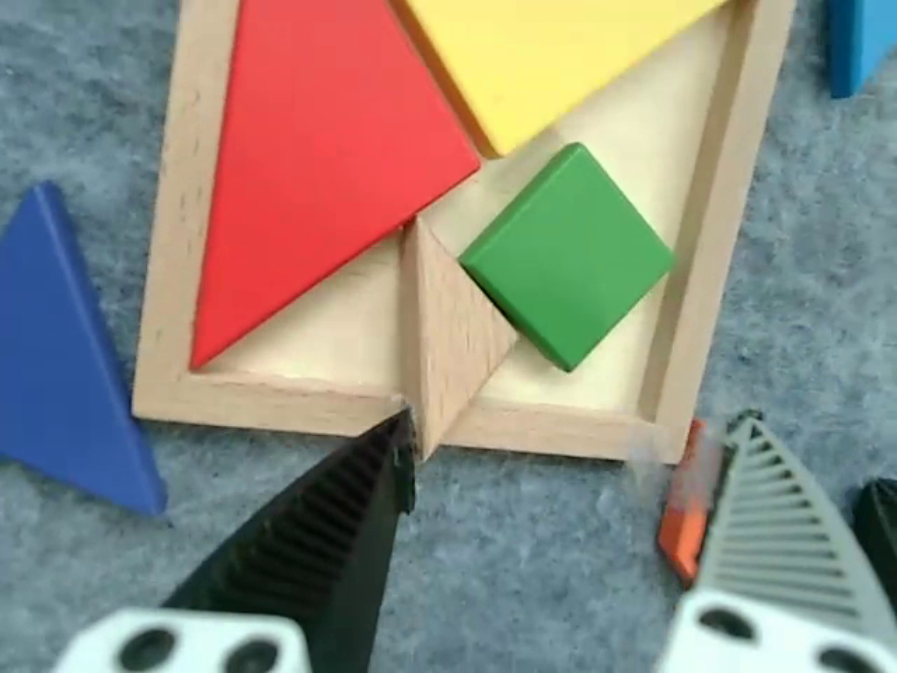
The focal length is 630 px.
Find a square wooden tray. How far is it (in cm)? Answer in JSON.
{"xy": [718, 268], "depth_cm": 14.6}
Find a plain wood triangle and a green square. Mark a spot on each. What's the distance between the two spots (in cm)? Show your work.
Plain wood triangle: pixel (449, 338), depth ≈ 13.1 cm
Green square: pixel (568, 255), depth ≈ 13.4 cm
Gap across the image ≈ 3.1 cm
Depth gap = 13.4 − 13.1 = 0.3 cm
Distance = √(gap across the image² + depth gap²) = √(3.1² + 0.3²) = 3.1 cm
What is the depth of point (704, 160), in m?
0.14
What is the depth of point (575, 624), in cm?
16.1
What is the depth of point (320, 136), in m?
0.12
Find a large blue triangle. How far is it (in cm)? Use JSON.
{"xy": [63, 365], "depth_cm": 11.4}
